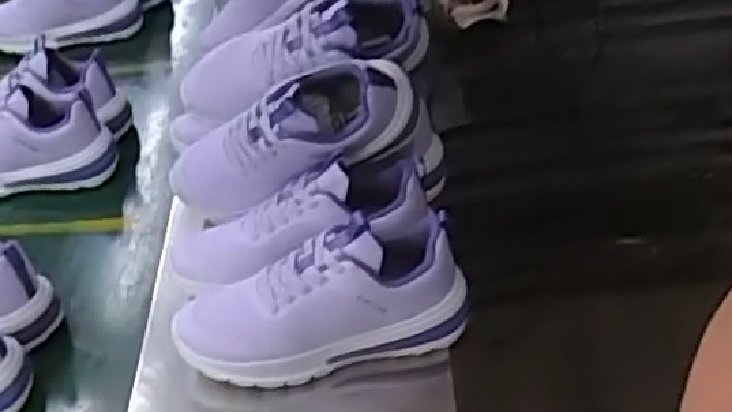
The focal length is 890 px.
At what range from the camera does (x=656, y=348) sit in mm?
1572

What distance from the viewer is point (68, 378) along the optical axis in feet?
2.665

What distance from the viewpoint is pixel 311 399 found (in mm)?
740

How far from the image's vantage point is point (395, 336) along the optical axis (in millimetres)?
722

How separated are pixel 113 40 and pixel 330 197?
2.287ft

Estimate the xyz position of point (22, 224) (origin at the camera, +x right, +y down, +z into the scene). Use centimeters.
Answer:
(-38.9, 2.0, 97.6)

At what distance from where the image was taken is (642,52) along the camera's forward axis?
1.441 metres

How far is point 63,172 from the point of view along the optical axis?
3.246ft

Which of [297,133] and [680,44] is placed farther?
[680,44]

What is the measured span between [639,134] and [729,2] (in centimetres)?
26.0

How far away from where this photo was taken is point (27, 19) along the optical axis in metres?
1.238

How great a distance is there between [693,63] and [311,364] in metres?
1.006

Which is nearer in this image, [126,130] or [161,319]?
[161,319]

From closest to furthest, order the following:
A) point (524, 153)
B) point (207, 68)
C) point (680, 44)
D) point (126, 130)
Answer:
1. point (207, 68)
2. point (126, 130)
3. point (680, 44)
4. point (524, 153)

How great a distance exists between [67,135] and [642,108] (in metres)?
1.035

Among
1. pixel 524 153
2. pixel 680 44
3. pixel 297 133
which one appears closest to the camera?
pixel 297 133

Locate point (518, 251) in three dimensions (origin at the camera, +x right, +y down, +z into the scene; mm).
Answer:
(274, 84, 1640)

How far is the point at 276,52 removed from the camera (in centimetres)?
83.2

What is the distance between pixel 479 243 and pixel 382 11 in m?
0.838

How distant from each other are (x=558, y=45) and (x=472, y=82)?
14.8 cm

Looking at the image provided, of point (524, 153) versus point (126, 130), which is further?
point (524, 153)

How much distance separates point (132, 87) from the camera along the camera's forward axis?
116.3 cm

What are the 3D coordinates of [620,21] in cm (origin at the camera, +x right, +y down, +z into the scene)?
(40.2, -29.2, 148.2)
